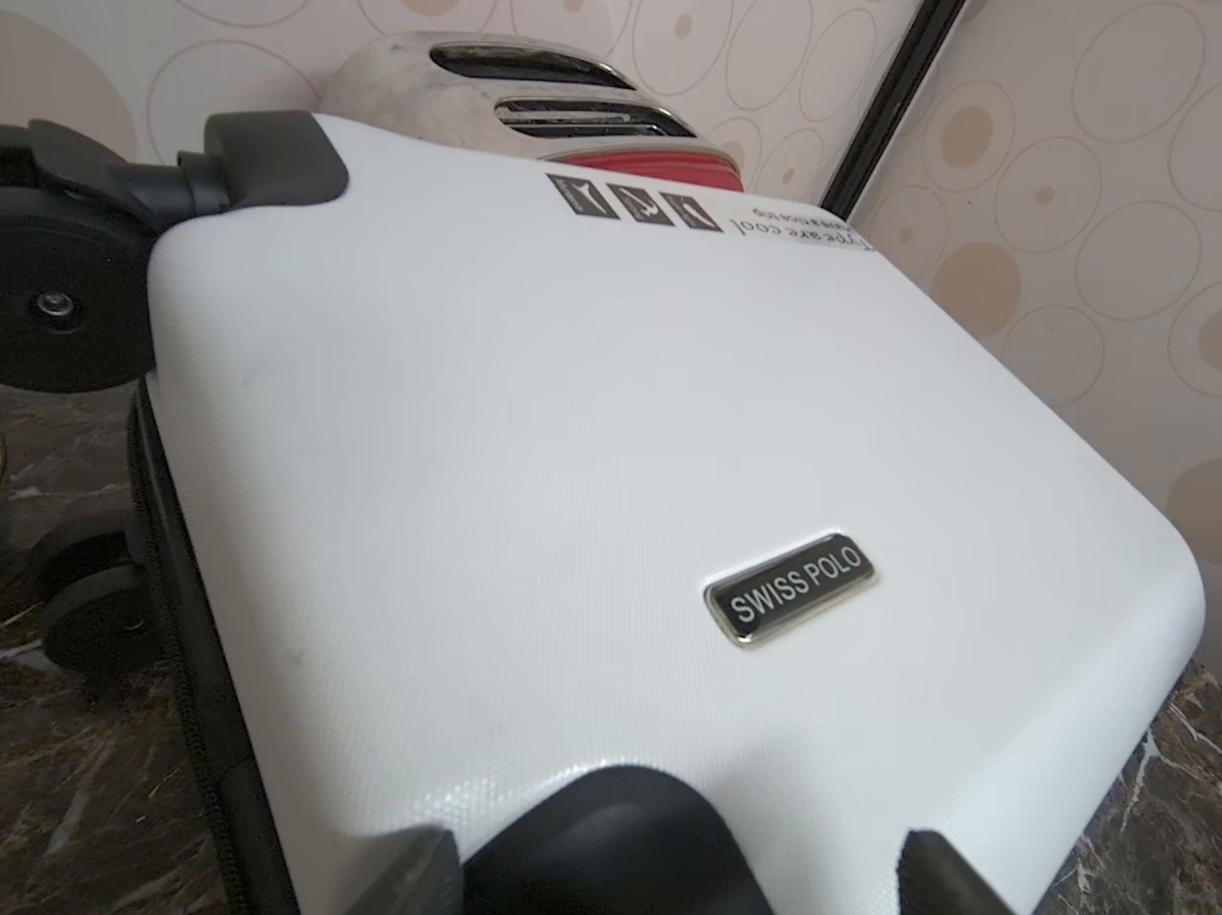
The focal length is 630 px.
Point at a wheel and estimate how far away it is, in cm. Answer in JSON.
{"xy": [22, 267], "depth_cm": 15.6}
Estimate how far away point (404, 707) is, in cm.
10.2
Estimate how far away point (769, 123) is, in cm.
67.7
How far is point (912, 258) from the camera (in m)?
0.79
